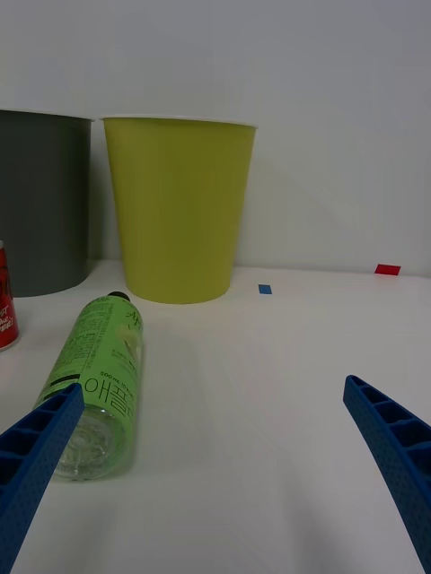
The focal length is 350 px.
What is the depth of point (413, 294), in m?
0.569
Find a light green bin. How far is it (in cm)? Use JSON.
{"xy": [179, 206], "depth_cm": 42.1}
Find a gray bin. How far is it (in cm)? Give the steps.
Pixel: (41, 201)
Edge pixels: (43, 114), (49, 294)
Size in pixels = √((49 - 43)² + (294 - 114)²) = 180 px
True size ≈ 22.8 cm
Distance from the camera = focal length × true size / size in pixels = 350 × 22.8 / 180 = 44.3 cm
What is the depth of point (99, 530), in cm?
19.7
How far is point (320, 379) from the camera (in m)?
0.342
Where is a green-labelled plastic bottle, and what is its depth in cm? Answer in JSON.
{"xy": [98, 376], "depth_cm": 22.4}
